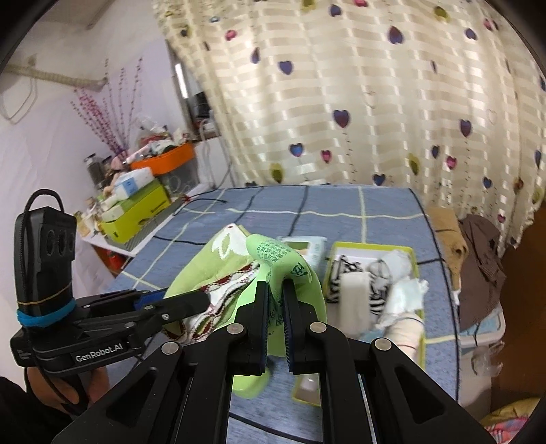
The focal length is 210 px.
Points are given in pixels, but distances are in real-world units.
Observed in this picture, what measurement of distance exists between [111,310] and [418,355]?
0.345 m

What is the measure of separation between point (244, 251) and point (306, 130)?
56.5 cm

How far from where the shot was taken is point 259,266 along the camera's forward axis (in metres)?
0.154

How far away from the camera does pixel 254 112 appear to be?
1.997 ft

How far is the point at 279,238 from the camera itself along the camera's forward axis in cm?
47.3

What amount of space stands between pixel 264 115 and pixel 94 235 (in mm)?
988

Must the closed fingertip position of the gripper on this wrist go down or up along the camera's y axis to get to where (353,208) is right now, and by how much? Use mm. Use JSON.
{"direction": "up", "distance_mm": 98}

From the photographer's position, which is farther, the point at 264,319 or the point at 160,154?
the point at 160,154

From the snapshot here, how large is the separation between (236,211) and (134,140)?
0.612 m

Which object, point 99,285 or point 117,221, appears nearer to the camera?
point 117,221

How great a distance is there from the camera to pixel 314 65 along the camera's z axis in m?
0.491

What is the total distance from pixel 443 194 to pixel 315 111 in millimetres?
545

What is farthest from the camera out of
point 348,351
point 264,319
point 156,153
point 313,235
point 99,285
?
point 99,285

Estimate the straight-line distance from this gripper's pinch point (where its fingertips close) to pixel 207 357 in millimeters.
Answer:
72

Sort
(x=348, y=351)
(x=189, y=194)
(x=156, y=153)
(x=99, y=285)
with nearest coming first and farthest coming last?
(x=348, y=351)
(x=156, y=153)
(x=189, y=194)
(x=99, y=285)

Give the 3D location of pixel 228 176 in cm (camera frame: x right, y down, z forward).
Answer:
(-16.9, -21.4, 78.1)

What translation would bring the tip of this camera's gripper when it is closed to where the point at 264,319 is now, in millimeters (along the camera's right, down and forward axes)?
(-4, 2, -43)

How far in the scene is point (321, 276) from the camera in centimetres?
32.9

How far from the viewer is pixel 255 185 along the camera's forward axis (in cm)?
75.5

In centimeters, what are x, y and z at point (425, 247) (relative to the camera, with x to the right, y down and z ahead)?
(30.7, 3.1, 34.1)

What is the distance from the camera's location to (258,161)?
2.343 ft

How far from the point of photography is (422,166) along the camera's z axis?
52.7 centimetres

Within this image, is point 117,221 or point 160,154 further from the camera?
point 160,154

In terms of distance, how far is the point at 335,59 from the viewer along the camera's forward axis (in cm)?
43.9

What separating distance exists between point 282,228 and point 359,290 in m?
0.262

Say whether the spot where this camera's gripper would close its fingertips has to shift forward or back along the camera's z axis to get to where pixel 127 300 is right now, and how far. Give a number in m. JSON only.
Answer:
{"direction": "forward", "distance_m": 0.019}

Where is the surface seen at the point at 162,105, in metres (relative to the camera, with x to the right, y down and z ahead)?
(-0.502, -0.579, 0.738)
